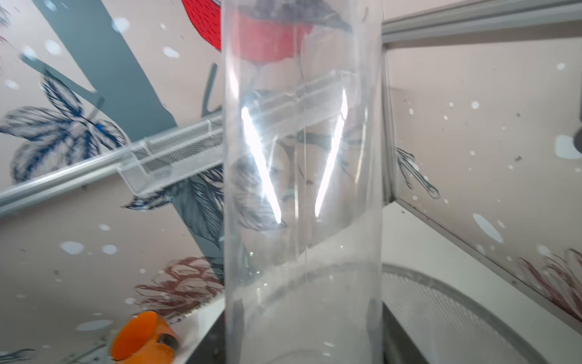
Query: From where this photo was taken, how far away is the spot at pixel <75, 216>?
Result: 482 mm
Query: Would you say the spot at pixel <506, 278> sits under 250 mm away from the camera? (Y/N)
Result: N
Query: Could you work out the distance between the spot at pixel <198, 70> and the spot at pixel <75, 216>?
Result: 360 mm
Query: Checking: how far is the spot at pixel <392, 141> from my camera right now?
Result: 620 mm
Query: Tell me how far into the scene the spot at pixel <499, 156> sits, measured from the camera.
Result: 381 mm
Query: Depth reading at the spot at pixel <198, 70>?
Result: 457 mm
